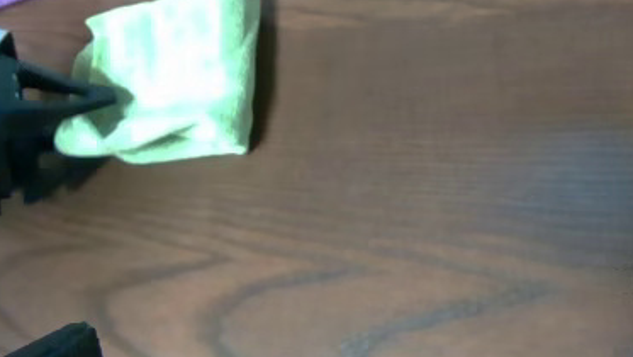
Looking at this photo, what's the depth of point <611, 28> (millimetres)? ~314 millimetres.
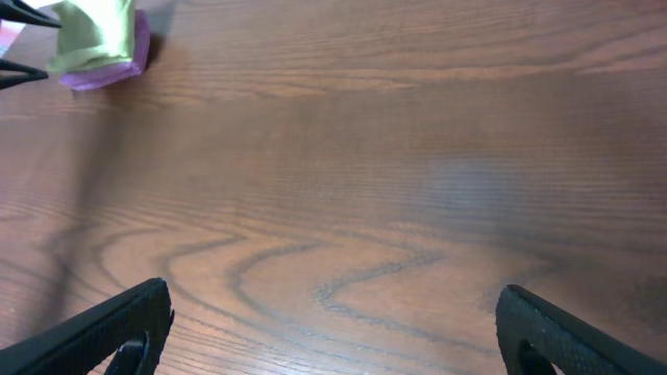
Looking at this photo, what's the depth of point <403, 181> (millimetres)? ~316 millimetres.
